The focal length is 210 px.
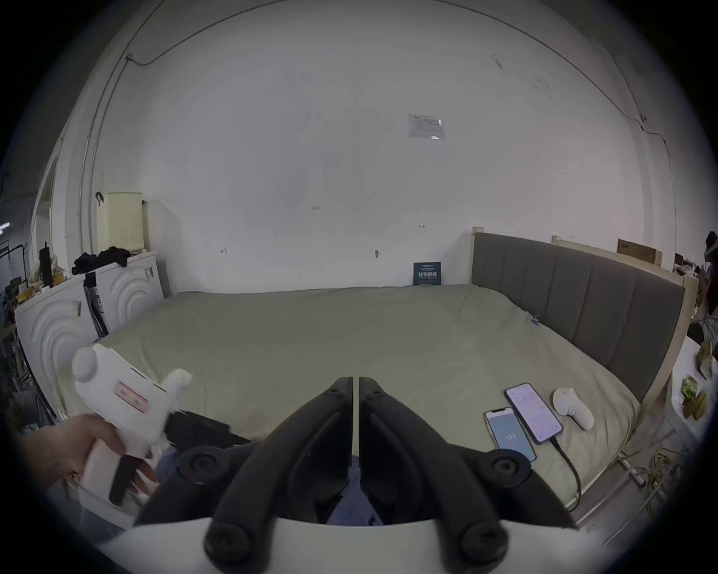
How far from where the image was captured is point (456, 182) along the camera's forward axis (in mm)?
1099

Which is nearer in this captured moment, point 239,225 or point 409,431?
point 409,431

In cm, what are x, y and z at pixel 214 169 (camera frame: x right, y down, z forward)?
(-94.3, -77.0, 103.0)

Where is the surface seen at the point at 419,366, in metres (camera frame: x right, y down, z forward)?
(0.153, 0.202, 0.502)

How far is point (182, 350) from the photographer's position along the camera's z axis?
540mm

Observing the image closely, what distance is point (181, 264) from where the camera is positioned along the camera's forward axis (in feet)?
3.938

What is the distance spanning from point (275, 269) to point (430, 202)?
3.313ft

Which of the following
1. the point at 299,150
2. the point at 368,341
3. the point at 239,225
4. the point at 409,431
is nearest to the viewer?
the point at 409,431

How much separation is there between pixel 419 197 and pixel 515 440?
1192 millimetres

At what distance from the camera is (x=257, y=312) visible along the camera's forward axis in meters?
0.871

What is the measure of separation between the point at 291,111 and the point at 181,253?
4.017ft

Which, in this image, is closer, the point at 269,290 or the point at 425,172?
the point at 425,172

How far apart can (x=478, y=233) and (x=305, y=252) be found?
1.008 meters

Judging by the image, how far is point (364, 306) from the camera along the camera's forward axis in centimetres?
89.8

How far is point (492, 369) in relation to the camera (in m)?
0.448

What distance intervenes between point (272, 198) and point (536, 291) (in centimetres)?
137.9

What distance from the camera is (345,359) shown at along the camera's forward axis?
1.799 ft

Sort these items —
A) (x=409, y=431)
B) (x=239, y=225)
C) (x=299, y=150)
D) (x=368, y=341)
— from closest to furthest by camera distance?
(x=409, y=431), (x=368, y=341), (x=299, y=150), (x=239, y=225)

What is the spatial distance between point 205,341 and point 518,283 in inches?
48.41

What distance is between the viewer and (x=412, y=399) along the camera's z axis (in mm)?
405

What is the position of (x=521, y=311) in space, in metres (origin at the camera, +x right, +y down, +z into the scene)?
(0.622, 0.091, 0.656)

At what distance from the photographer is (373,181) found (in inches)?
43.37

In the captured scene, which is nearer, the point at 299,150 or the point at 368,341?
the point at 368,341
